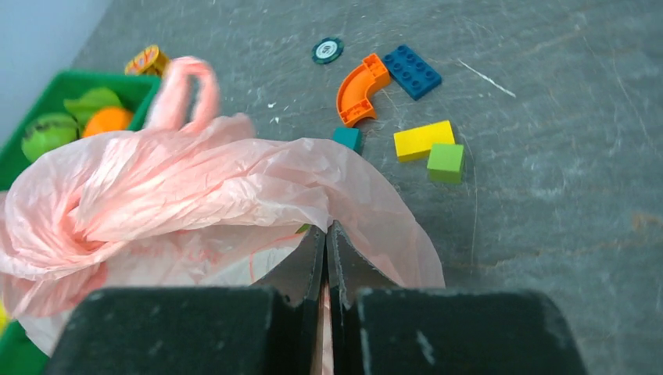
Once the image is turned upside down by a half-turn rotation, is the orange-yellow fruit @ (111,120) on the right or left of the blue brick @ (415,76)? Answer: Right
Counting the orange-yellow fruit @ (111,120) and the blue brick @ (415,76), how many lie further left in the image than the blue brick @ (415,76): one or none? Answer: One
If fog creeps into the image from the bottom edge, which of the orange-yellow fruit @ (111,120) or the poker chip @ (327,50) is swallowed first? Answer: The orange-yellow fruit
